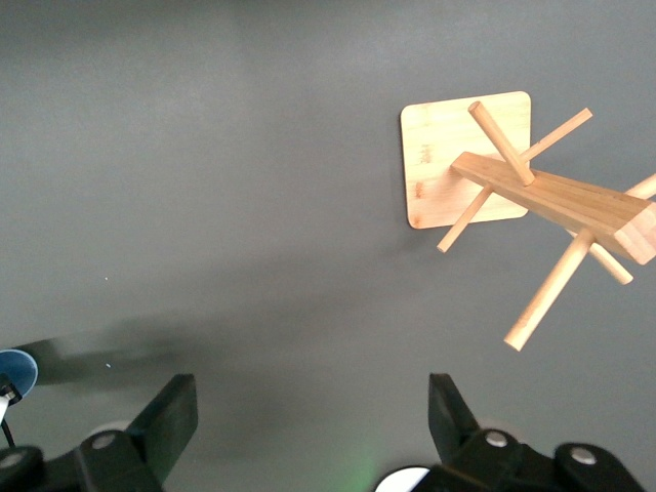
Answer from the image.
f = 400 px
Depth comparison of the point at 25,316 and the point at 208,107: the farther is the point at 25,316.
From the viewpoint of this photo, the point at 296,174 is 53.4 centimeters away.
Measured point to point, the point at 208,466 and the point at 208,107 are 59.1 centimeters apart.
